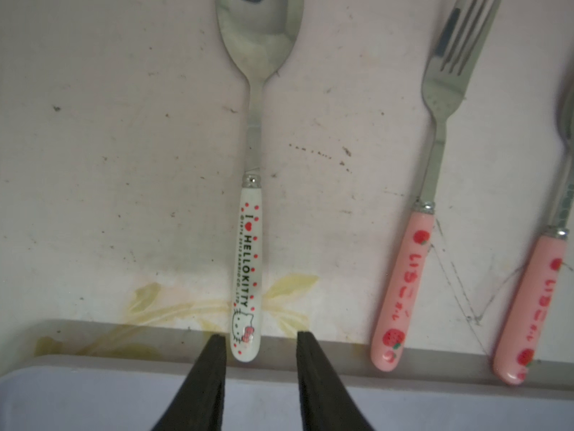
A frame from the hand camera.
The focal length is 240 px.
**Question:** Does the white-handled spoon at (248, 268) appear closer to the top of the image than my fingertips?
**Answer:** Yes.

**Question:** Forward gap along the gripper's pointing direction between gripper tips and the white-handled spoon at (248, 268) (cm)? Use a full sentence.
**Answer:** Measured along the approach axis, the fingertips are short of the white-handled spoon at (248, 268) by 2.8 cm.

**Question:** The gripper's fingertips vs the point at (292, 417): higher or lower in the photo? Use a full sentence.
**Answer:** In the photo, the gripper's fingertips appear higher than the point at (292, 417).

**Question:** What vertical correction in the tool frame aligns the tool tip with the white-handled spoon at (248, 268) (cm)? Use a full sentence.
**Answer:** From the hand camera's perspective, the white-handled spoon at (248, 268) is offset from the gripper centerline by 1.4 cm up.

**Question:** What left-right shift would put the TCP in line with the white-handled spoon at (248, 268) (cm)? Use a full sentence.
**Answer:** The lateral move that lines the hand up with the white-handled spoon at (248, 268) is 0.7 cm left.

